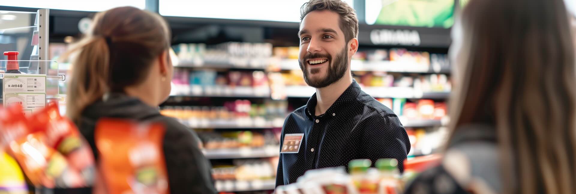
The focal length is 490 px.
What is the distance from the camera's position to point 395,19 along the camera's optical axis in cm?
657

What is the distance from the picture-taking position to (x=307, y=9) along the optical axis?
2.36m

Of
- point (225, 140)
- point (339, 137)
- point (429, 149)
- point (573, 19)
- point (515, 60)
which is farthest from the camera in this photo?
point (429, 149)

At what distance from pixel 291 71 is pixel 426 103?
195 cm

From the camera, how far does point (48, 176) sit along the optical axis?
1.03m

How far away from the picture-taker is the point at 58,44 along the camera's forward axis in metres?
4.70

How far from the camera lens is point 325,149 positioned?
7.07 feet

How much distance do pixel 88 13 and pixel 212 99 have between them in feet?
5.08

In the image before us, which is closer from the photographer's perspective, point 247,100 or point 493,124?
point 493,124

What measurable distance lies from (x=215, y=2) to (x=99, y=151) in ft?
16.0

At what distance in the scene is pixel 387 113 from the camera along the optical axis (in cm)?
216

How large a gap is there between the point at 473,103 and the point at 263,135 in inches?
185

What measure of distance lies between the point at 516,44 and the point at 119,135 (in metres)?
0.77

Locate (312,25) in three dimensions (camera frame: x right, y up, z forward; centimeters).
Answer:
(12, 34, 229)

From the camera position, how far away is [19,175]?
41.2 inches

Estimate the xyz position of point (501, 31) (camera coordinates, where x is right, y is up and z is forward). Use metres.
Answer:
(0.38, 0.12, 0.88)

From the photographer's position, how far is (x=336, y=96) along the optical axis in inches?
90.4

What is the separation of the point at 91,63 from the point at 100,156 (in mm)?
254

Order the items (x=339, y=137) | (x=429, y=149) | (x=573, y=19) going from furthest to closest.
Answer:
(x=429, y=149), (x=339, y=137), (x=573, y=19)

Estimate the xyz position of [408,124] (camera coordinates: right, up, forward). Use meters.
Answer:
(1.54, -0.36, 6.23)

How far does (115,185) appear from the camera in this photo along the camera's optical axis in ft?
3.11

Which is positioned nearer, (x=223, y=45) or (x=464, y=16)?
(x=464, y=16)

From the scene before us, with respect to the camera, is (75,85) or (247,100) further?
(247,100)
